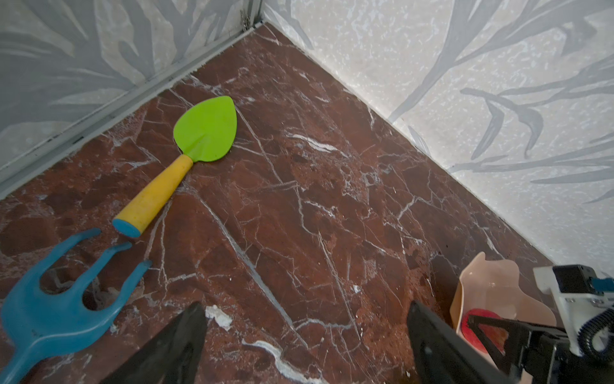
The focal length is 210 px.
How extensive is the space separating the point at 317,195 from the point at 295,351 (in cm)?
19.4

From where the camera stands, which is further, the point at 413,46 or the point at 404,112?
the point at 404,112

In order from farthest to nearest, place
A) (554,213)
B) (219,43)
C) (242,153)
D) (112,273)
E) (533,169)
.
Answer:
(554,213), (533,169), (219,43), (242,153), (112,273)

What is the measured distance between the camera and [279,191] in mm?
318

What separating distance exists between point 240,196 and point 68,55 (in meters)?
0.23

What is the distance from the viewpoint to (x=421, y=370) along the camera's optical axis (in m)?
0.08

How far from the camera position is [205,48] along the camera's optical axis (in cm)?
41.8

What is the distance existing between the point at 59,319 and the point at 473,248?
62.0 cm

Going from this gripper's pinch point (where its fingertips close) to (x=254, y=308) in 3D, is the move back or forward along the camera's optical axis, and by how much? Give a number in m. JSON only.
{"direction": "forward", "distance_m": 0.153}

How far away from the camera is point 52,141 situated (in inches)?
10.49

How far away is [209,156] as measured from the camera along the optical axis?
28.8cm

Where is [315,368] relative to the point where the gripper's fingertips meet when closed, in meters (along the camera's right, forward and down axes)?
(0.011, 0.156, 0.142)

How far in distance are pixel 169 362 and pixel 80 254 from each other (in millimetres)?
214

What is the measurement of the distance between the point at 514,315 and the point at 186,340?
0.54 metres

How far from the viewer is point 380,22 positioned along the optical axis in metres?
0.41

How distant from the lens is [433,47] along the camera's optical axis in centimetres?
40.9

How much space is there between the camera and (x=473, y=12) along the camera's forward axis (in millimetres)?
356

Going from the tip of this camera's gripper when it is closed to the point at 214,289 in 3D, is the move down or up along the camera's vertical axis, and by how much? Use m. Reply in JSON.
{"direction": "down", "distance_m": 0.051}

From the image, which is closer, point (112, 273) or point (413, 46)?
point (112, 273)

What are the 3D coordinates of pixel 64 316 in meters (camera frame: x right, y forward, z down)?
(-0.187, 0.166, 0.090)

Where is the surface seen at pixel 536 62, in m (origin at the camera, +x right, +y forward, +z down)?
(0.393, 0.366, -0.205)

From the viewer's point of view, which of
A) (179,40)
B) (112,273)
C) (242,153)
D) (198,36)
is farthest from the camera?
(198,36)

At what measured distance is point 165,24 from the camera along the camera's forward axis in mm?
325

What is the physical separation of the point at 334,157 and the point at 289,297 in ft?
0.75

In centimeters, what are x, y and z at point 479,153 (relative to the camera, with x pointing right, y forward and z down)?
(41.0, 50.8, -8.4)

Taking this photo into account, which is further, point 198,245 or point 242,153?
point 242,153

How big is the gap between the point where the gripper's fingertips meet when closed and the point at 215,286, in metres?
0.18
